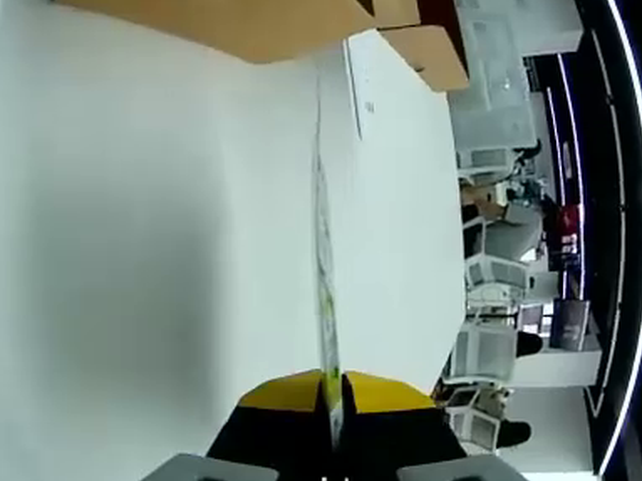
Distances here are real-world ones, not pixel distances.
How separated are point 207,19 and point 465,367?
277.3 cm

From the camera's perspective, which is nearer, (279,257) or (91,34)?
(91,34)

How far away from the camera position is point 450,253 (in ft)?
2.451

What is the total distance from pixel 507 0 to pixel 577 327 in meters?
4.581

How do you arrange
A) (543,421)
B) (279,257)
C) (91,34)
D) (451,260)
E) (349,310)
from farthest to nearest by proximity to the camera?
(543,421), (451,260), (349,310), (279,257), (91,34)

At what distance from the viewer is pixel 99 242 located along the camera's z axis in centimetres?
14.0

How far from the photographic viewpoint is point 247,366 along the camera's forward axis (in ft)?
0.721

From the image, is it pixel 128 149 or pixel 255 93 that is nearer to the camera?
pixel 128 149

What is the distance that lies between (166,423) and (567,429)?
18.667ft

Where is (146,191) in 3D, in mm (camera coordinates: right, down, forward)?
(-88, -23, 161)

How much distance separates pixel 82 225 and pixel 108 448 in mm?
111

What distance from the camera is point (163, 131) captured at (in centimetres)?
16.8

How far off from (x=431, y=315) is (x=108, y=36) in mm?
612

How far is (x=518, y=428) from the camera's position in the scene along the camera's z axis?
232.2 centimetres

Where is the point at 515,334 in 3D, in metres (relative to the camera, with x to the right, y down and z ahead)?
(1.431, 0.719, 2.274)

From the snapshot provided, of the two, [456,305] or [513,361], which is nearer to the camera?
[456,305]

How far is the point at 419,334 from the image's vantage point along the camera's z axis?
1.781 feet

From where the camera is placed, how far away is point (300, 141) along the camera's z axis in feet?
0.899

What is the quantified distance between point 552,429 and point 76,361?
566.4 cm

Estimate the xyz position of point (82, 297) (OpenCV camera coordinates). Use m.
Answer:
(-0.107, 0.028, 0.131)

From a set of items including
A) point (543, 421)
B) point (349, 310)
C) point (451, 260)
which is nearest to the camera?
point (349, 310)

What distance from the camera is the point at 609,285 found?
3988 millimetres

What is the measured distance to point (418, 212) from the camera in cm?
54.2
